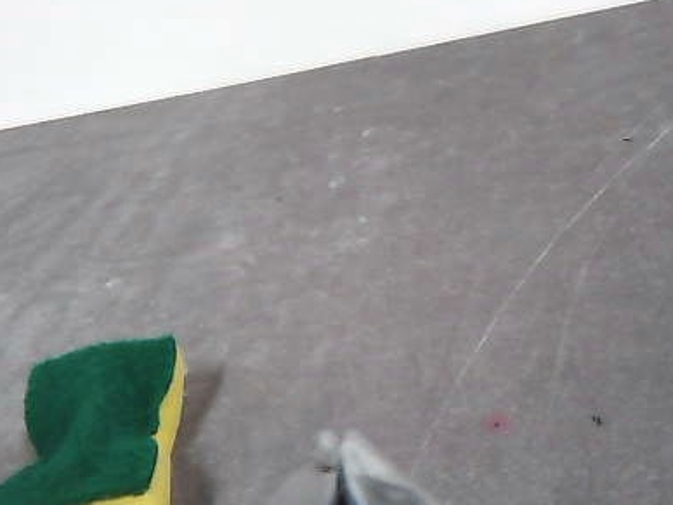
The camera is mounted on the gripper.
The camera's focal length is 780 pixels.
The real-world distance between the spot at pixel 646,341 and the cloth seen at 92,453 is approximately 9 in.
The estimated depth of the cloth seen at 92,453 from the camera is 11 in.
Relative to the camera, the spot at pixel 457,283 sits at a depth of 16 in.
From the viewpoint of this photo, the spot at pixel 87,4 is 31 in away.
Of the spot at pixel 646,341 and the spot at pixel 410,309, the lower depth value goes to the spot at pixel 646,341.
